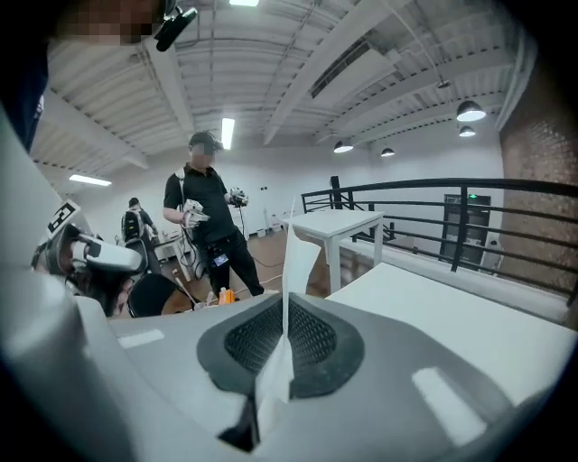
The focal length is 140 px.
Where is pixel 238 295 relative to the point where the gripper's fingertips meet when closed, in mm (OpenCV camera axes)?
(-556, 737, 1294)

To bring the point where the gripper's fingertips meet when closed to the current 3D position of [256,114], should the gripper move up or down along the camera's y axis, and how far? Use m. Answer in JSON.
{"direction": "up", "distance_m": 2.341}

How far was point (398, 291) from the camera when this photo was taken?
0.227 m

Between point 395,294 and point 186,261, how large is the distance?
3566mm

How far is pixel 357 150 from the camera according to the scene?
4473 millimetres

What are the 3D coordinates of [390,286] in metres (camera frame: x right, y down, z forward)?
(0.230, 0.136, 0.249)

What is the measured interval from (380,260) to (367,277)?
2.790 feet

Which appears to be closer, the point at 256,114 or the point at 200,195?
the point at 200,195

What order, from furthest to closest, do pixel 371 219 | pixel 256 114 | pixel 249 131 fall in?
pixel 249 131 > pixel 256 114 > pixel 371 219

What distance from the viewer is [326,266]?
1647 mm

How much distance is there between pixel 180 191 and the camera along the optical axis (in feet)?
2.521

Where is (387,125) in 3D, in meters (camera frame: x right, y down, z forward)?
(2.943, -2.976, 2.929)

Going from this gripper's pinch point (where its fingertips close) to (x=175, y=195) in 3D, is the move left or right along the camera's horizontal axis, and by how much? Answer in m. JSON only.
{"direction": "left", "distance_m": 0.754}

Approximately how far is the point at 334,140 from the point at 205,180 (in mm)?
4696

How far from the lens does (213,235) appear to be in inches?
35.57

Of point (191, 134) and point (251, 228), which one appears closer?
point (191, 134)

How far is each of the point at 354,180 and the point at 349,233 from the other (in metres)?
4.715

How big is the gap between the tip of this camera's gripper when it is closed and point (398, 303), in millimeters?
259

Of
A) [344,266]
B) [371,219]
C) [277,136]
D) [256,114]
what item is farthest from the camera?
[277,136]

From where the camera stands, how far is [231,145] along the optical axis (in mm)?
3114

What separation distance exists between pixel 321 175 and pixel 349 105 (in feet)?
7.134

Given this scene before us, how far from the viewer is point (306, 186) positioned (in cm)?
404.9

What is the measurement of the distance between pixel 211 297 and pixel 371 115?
464.3cm

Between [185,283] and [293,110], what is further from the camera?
[293,110]

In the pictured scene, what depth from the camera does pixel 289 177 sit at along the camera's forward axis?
382.9 cm

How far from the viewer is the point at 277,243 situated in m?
2.917

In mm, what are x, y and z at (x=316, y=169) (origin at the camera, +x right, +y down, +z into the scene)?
(891, -1808, 4061)
